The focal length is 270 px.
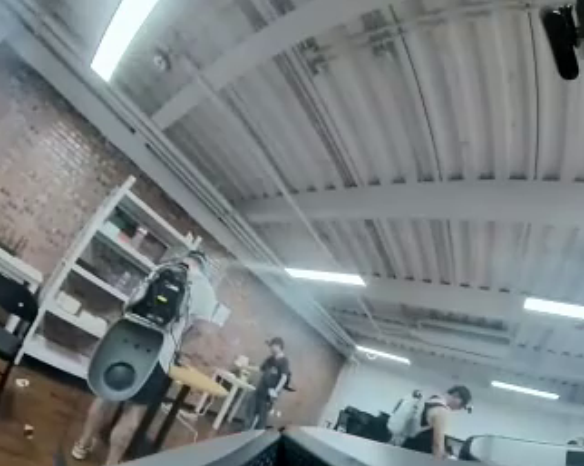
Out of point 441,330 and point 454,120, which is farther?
point 441,330

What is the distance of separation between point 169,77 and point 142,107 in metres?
0.72

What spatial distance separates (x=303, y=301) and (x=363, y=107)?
12.600 ft

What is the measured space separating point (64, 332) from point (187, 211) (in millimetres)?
2045

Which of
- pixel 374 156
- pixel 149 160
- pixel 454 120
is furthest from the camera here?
pixel 149 160

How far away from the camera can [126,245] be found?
2.42 m

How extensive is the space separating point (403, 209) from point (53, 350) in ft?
11.45

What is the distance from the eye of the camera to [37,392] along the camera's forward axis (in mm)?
1335

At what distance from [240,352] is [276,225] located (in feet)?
6.95

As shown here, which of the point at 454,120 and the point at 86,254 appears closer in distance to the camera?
the point at 454,120

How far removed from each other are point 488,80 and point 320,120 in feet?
4.32

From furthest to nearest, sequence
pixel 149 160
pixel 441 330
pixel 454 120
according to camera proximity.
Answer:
pixel 441 330, pixel 149 160, pixel 454 120

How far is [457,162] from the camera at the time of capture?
2.07 meters

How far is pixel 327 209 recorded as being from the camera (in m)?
2.91

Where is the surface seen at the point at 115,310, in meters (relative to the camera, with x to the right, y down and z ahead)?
(-1.996, 0.819, 2.657)

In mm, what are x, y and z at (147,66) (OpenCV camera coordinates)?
(-1376, -1692, 2376)

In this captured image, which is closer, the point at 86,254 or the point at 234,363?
the point at 86,254

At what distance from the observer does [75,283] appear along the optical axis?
2365mm

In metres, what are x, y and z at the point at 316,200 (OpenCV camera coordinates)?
(0.268, -0.363, 3.045)

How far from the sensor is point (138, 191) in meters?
3.05

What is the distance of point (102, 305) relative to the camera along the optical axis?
8.424 ft

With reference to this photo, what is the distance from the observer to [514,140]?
168.5cm

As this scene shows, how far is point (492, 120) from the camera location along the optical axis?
1670 mm
